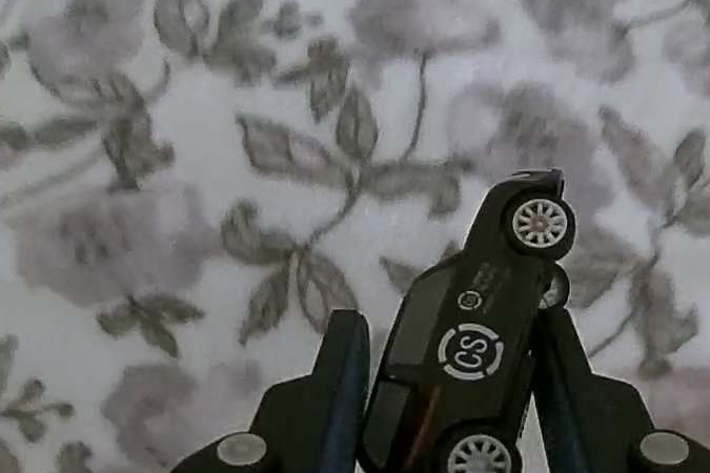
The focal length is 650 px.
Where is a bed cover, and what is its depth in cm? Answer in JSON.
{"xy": [22, 131], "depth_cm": 22.8}
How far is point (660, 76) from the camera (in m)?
0.299
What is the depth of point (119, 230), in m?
0.210
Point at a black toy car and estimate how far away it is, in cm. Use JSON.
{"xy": [454, 378], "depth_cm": 9.7}
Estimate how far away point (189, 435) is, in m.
0.183
